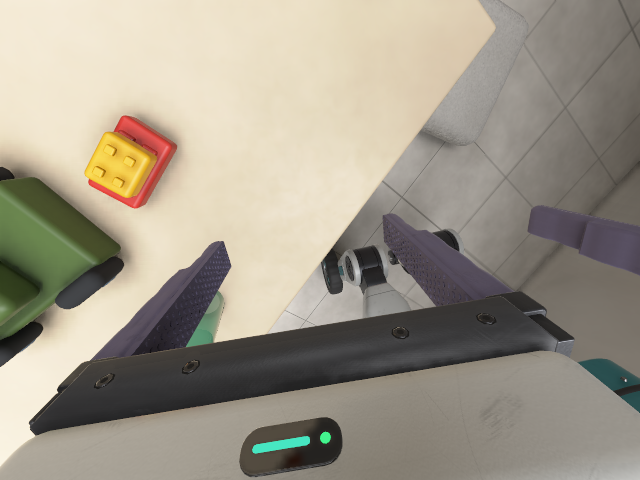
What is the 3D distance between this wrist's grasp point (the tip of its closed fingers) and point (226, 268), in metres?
0.066

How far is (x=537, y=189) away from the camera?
1.341 metres

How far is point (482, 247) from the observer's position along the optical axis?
4.606 ft

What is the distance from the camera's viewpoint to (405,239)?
0.520 ft

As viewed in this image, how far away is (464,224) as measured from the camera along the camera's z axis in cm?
132.9

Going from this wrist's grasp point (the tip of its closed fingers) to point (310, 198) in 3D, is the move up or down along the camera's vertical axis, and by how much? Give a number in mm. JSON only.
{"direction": "up", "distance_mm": 66}

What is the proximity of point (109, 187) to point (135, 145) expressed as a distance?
0.186ft

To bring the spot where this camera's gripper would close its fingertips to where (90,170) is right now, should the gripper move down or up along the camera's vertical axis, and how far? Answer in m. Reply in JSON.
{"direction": "up", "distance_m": 0.078}

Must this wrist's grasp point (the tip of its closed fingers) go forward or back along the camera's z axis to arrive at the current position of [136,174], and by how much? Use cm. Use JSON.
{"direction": "forward", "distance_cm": 8.2}

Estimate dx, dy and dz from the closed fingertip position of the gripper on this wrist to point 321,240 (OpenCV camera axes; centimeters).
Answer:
(1.4, 0.0, 21.6)

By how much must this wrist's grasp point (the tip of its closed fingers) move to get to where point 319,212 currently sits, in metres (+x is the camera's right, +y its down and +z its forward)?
(0.011, -0.045, 0.199)

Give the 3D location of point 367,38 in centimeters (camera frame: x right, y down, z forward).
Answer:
(6.3, -26.9, 33.7)

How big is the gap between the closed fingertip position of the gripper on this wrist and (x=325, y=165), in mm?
210

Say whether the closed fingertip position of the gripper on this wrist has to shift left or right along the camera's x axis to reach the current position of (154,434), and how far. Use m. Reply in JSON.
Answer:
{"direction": "left", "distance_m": 0.023}

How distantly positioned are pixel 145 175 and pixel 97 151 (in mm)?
47

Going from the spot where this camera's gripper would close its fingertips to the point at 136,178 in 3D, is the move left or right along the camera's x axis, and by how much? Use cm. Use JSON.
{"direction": "left", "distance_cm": 20.0}

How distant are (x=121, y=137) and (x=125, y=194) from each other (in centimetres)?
6.3

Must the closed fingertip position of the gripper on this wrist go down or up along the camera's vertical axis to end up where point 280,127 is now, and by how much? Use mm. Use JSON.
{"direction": "up", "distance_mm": 159}

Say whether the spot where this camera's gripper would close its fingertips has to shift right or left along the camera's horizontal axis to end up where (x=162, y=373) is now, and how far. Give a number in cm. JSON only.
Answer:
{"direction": "left", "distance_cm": 3.1}

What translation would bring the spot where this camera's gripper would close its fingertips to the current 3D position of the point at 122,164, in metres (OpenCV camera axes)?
(-0.210, -0.086, 0.076)
